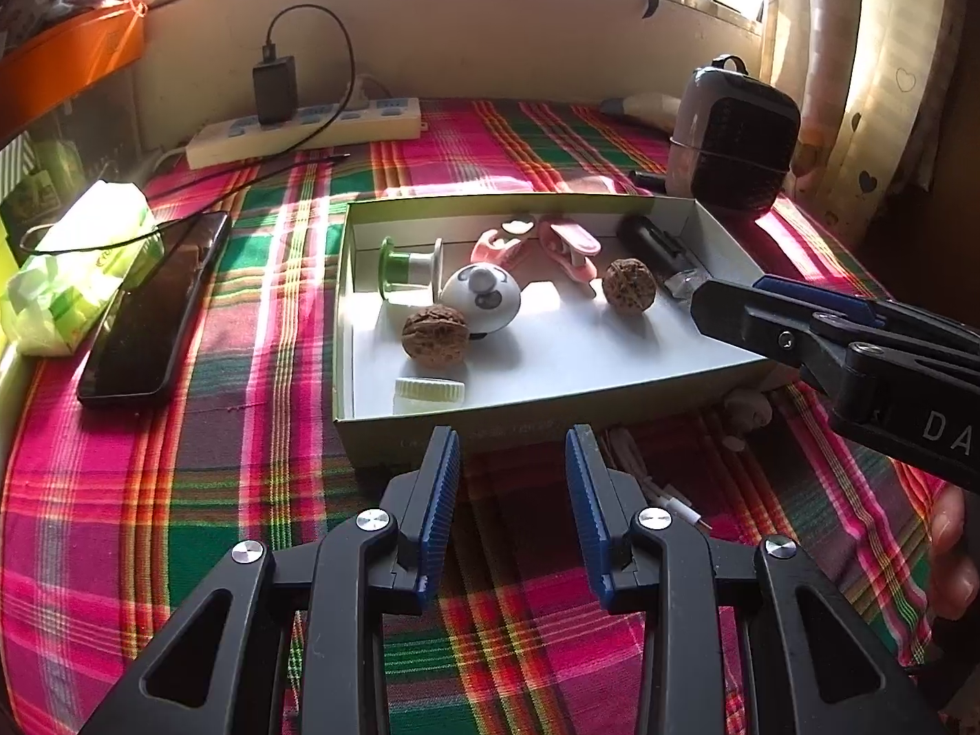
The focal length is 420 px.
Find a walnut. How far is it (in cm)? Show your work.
Pixel: (436, 336)
Edge pixels: (403, 327), (467, 344)
Size in pixels = √((467 − 403)² + (344 − 327)²) = 66 px
Physical size ≈ 2.9 cm
Depth = focal length × physical size ÷ size in pixels = 420 × 2.9 ÷ 66 = 18.5 cm
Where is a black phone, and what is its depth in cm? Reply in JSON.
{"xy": [165, 301], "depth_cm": 18.9}
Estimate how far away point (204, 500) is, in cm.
13.2
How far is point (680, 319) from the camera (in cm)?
23.9
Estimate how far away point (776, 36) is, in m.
0.400
